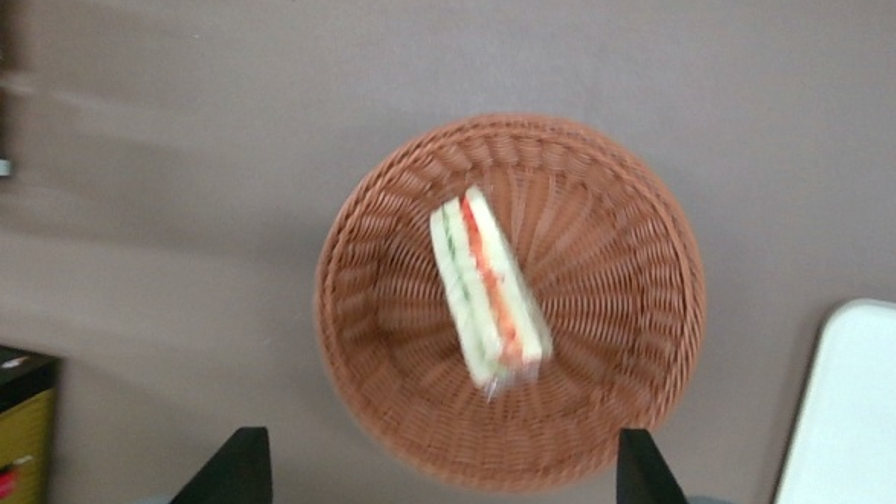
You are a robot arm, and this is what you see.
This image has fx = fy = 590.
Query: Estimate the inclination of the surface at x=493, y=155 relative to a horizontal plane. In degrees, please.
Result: 54 deg
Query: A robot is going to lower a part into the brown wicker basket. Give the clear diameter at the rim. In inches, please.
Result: 10.7 in
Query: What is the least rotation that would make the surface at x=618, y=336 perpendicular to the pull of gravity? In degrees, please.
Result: 2 deg
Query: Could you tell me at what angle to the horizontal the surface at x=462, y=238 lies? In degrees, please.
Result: 51 deg
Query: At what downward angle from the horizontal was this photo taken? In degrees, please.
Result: 80 deg
